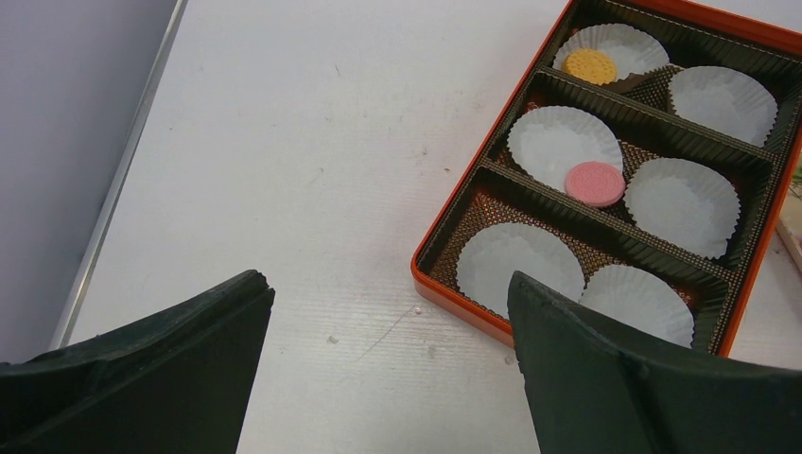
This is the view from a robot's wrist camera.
1. Working up from the photo's lower edge, would the pink round cookie at column 594, row 180 be met later than the orange-yellow cookie at column 588, row 65?
No
2. If the image were displayed upside down on a monitor, which of the pink round cookie at column 594, row 180 or the orange-yellow cookie at column 588, row 65 would a viewer see further down the screen?
The orange-yellow cookie
